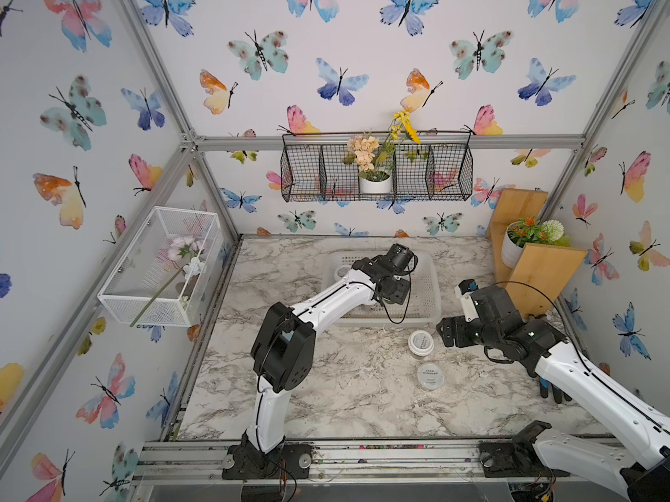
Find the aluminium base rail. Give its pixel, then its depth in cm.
(404, 461), 76.6 cm
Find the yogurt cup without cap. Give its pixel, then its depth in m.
(431, 376), 0.835 m
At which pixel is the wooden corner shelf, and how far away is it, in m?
(543, 272), 0.851 m
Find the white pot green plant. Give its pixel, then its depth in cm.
(526, 230), 91.5 cm
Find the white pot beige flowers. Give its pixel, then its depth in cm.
(374, 176), 94.0 cm
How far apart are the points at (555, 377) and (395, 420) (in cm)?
44.8
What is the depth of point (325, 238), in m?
1.255
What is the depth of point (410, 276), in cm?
77.8
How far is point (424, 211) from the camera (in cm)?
117.3
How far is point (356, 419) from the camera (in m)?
0.818
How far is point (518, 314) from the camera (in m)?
0.598
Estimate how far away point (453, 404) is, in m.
0.842
